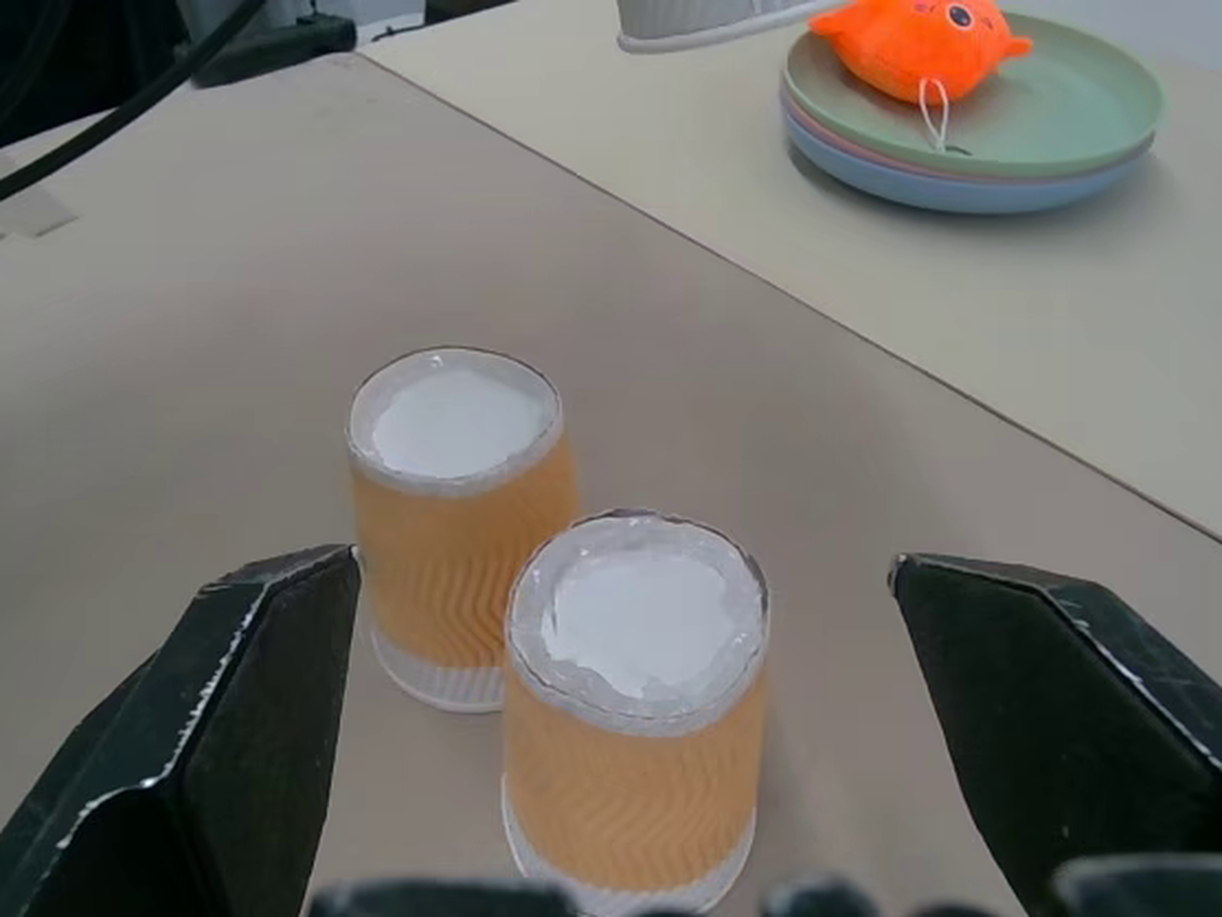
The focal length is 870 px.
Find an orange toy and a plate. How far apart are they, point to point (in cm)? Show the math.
Orange toy: at (913, 42), depth ≈ 44.7 cm
Plate: at (986, 128), depth ≈ 45.7 cm
Gap in the image plane ≈ 5.8 cm
Depth gap = 45.7 − 44.7 = 1.0 cm
Straight-line distance = √(gap in the image plane² + depth gap²) = √(5.8² + 1.0²) = 5.9 cm
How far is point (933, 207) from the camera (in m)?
0.420
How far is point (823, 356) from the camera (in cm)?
36.2
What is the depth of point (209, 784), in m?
0.061
